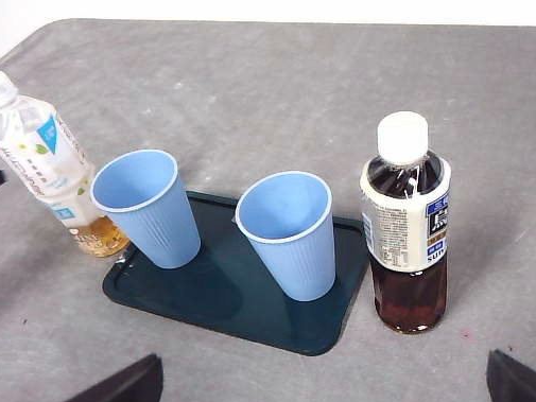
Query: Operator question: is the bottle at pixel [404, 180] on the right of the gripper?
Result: Yes.
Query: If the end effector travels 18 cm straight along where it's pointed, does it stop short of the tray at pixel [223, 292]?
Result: Yes.
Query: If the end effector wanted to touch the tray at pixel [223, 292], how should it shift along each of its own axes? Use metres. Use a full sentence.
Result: Measured from the fingertips in the tool frame, the tray at pixel [223, 292] lies 0.103 m left, 0.140 m down and 0.333 m forward.
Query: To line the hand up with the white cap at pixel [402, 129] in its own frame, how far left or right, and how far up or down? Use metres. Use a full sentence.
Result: The sideways and vertical offset from the gripper's axis to the white cap at pixel [402, 129] is 0.046 m right and 0.037 m up.
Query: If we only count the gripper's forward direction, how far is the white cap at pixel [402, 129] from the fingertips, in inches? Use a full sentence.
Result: Projected onto the approach axis, the distance from the fingertips to the white cap at pixel [402, 129] comes to 7.6 in.
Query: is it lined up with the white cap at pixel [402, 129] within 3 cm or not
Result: No.
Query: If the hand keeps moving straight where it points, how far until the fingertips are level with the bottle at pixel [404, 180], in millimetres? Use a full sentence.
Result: Ignoring sideways offset, the bottle at pixel [404, 180] is ahead of the fingertips along the approach axis by 195 mm.
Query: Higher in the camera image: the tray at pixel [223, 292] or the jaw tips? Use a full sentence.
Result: The tray at pixel [223, 292] is higher in the camera image.
